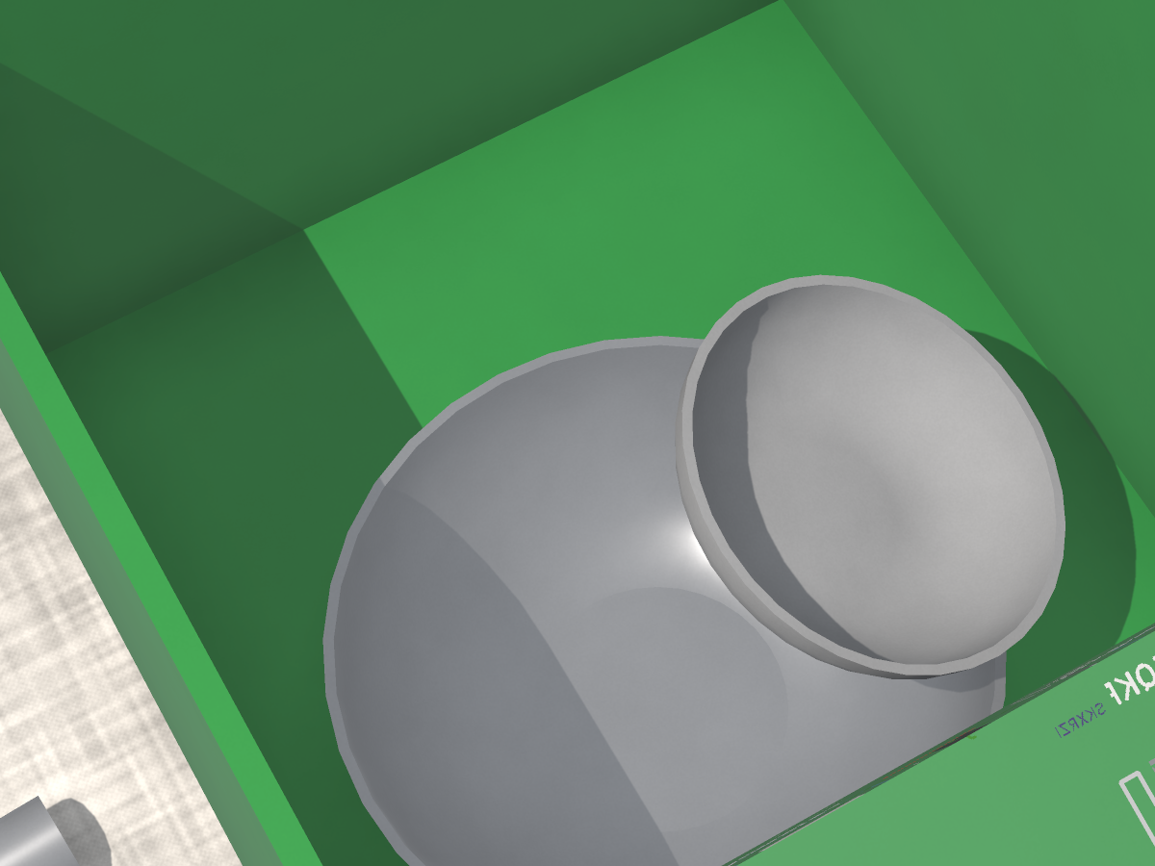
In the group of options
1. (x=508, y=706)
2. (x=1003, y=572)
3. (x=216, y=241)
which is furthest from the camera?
(x=216, y=241)

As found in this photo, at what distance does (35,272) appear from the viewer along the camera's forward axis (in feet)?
2.68

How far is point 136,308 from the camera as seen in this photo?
2.834 feet

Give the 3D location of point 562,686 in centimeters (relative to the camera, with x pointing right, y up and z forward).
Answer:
(-0.4, -7.5, 80.7)

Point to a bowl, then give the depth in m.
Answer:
(585, 644), 0.812 m

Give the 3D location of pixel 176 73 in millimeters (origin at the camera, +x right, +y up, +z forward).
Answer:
(-113, 102, 768)

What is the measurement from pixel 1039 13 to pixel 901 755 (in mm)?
213

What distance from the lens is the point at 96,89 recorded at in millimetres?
755

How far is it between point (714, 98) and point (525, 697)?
22.0cm

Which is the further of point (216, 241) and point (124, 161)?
point (216, 241)

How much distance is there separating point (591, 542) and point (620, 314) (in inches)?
3.27

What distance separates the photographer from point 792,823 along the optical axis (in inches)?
30.96

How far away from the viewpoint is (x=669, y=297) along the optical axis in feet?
2.84

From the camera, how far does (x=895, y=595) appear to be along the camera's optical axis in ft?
2.47

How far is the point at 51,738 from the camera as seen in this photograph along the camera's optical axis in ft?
2.65

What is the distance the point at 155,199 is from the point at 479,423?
0.12 m

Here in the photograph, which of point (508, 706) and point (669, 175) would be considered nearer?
point (508, 706)

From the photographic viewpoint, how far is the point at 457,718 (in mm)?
795
